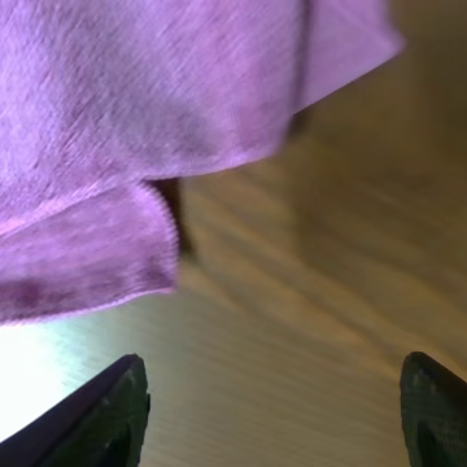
Question: I want to know the distance between the gripper fingertips and the lilac cloth at [40, 104].
Answer: About 15.0 centimeters

